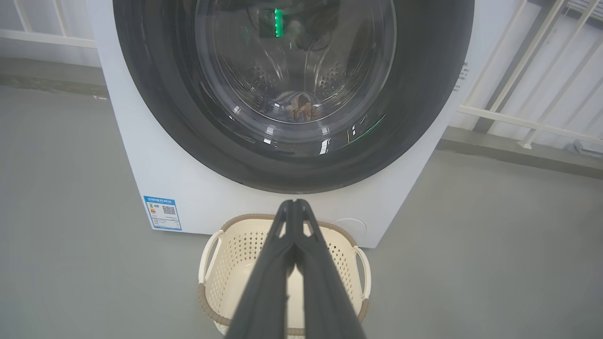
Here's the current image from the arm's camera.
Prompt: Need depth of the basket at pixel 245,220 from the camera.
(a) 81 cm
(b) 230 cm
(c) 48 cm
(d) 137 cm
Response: (c) 48 cm

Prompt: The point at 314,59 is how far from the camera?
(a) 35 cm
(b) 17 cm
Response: (a) 35 cm

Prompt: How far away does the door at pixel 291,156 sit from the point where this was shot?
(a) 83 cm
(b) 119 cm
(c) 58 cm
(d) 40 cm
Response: (d) 40 cm

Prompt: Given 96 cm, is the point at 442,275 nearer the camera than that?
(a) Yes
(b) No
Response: (a) Yes

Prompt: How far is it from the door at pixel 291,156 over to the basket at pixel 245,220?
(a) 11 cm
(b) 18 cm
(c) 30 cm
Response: (b) 18 cm

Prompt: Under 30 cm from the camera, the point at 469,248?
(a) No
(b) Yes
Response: (a) No

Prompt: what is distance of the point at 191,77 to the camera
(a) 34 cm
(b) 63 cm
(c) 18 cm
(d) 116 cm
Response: (a) 34 cm

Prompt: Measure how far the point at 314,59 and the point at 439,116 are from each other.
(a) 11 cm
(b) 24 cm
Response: (b) 24 cm

